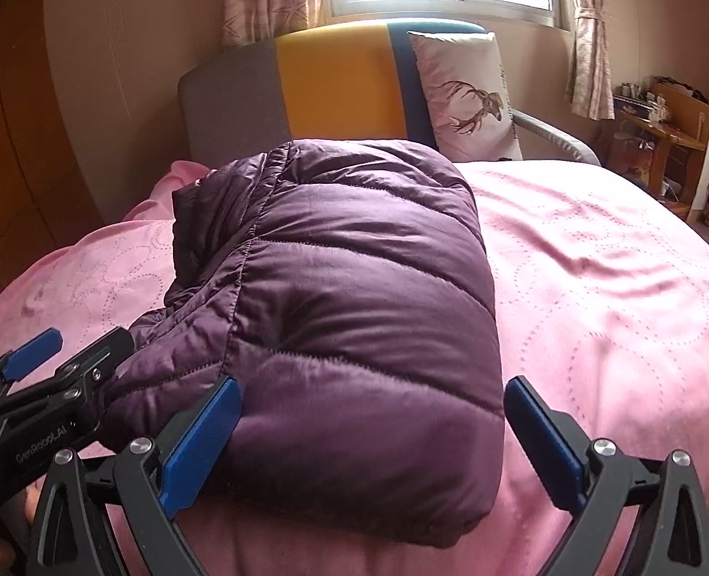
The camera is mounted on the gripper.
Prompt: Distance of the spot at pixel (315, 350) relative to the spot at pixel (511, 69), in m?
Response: Approximately 1.575 m.

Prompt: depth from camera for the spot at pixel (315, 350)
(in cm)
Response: 11.9 cm or so.

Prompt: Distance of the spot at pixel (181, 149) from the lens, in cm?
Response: The spot at pixel (181, 149) sits about 115.9 cm away.

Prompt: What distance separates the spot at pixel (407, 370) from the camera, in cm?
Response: Close to 11.8 cm.

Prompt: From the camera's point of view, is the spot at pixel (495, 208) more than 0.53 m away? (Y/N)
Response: N.

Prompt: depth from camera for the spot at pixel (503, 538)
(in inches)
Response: That's 4.8 in.

